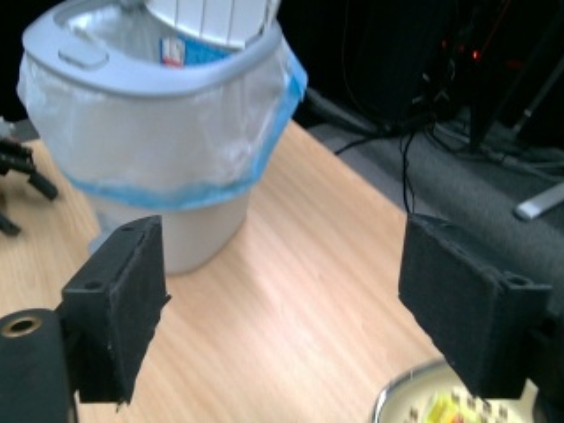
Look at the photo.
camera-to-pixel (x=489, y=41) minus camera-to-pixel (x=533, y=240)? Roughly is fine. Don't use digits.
thirty-five centimetres

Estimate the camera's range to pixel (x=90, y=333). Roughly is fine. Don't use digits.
six centimetres

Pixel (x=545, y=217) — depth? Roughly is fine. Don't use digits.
one hundred sixty-seven centimetres

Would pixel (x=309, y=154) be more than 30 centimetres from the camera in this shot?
yes

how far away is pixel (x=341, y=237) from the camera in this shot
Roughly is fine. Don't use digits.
fifty-two centimetres

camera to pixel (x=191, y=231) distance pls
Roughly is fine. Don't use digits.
forty centimetres

